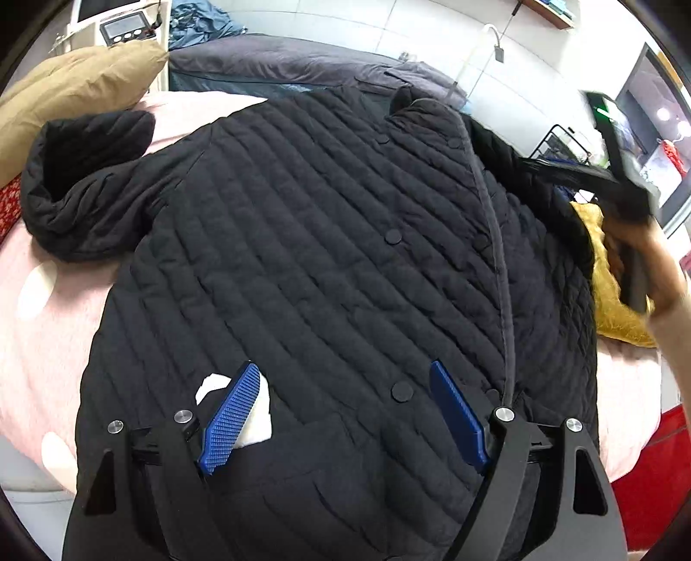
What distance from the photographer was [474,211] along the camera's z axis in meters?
0.221

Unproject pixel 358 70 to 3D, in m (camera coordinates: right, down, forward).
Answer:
(0.049, -0.782, 0.704)

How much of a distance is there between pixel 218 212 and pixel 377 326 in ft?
0.542

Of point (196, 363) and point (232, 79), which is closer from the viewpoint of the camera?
point (196, 363)

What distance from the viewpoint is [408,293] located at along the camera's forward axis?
0.670ft

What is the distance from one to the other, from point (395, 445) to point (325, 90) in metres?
0.410

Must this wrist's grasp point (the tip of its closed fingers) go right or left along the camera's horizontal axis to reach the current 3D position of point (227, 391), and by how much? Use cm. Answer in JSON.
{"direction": "left", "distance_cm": 4.4}

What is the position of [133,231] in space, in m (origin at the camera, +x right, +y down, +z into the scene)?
(-0.188, -0.051, 0.175)

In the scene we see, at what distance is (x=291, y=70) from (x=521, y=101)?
1235 mm

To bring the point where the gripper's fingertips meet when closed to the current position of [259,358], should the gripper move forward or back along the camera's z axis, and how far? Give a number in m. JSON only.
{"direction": "forward", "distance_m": 0.035}

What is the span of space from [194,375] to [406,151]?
0.282 m

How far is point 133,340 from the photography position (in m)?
0.134

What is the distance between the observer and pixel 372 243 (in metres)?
0.218

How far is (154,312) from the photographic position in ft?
0.501

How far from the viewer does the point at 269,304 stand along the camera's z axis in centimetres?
19.0

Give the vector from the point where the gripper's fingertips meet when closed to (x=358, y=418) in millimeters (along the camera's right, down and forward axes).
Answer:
(9, 50, 26)

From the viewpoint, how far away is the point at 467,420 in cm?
7.3

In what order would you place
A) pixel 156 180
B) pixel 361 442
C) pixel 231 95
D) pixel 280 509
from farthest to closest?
pixel 231 95 → pixel 156 180 → pixel 361 442 → pixel 280 509

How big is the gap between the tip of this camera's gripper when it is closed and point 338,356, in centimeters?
5.4

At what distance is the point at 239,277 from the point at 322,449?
0.137m

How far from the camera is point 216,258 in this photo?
193mm

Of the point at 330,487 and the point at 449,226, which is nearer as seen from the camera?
the point at 330,487

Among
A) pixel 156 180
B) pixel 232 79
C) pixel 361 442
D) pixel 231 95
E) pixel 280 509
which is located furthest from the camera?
pixel 232 79

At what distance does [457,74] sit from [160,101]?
146.2cm

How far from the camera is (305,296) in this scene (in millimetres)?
200

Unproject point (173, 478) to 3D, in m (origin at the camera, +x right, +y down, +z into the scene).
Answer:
(-0.042, 0.047, 0.042)

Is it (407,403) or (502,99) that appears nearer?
(407,403)
